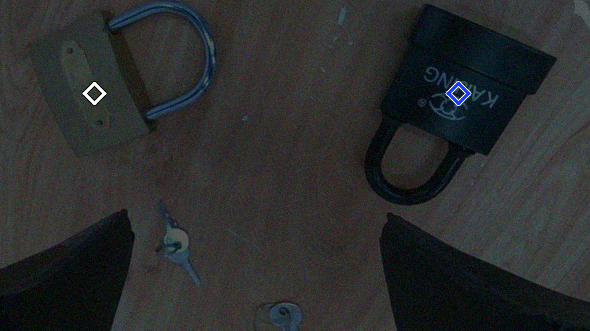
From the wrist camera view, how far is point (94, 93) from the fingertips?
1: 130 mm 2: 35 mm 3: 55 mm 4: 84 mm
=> 1: 130 mm
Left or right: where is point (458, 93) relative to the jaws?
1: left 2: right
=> 2: right
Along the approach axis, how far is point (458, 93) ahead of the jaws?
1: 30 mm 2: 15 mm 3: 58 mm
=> 3: 58 mm
